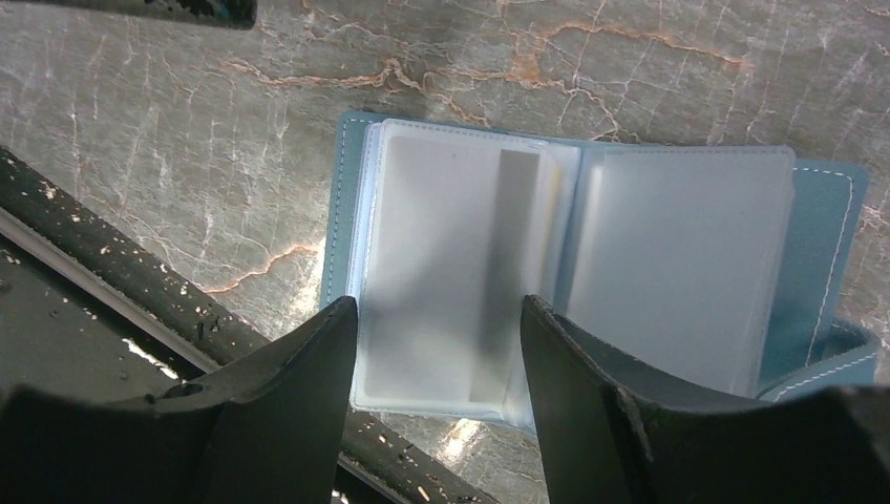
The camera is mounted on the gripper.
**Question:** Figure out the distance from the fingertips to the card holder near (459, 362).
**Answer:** 2.0 cm.

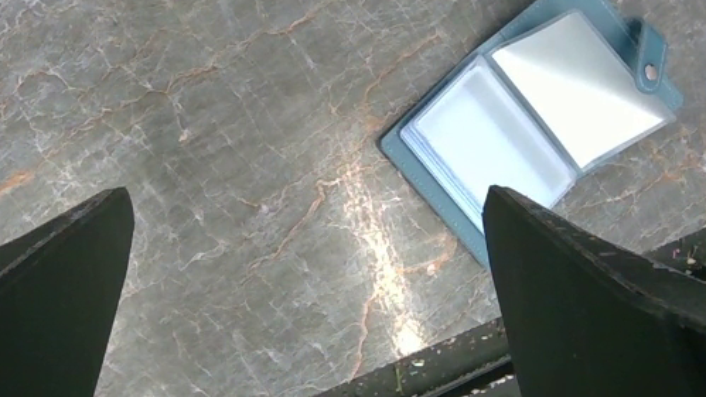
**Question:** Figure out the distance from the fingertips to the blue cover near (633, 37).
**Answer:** 27.8 cm.

